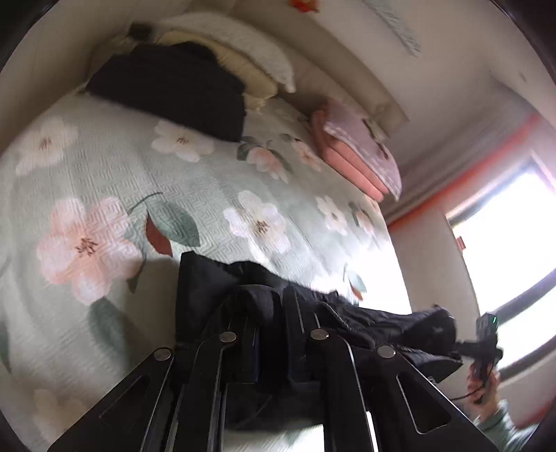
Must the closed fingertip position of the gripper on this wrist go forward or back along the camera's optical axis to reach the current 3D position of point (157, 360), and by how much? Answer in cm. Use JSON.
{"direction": "back", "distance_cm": 6.8}

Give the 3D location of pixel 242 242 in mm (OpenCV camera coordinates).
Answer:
(-75, 11, 491)

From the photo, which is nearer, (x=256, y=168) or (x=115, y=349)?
(x=115, y=349)

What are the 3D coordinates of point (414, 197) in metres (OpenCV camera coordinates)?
(1.256, -0.362, 1.626)

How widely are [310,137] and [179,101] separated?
2.887 feet

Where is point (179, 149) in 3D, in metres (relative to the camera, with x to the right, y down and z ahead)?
(-0.253, -0.234, 0.498)

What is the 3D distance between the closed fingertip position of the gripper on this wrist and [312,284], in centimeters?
46.4

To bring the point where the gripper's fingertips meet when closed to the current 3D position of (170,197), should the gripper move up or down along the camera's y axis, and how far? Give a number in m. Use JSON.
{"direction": "up", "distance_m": 0.122}

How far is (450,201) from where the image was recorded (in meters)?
1.40

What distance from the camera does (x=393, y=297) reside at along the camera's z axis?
0.89 meters

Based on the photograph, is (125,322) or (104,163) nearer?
(125,322)

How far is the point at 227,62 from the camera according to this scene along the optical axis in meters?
0.66

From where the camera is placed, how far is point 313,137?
1.20 metres

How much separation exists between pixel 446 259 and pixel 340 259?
1.35 m

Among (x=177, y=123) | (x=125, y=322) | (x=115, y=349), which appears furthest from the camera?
(x=177, y=123)

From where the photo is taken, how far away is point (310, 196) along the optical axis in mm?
803

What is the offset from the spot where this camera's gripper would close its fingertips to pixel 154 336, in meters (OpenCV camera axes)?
(-0.190, 0.121, 0.145)

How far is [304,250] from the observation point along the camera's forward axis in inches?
24.52

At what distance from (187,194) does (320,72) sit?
52.67 inches

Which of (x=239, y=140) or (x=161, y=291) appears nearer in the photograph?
(x=161, y=291)

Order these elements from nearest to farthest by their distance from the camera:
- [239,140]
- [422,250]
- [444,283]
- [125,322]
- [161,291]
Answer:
[125,322], [161,291], [239,140], [444,283], [422,250]

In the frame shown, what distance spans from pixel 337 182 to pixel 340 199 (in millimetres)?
158

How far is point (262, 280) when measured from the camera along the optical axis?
0.38 m

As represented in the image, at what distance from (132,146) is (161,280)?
0.34 m

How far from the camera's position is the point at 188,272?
1.034 feet

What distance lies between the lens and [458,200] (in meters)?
1.34

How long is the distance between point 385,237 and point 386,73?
1309 mm
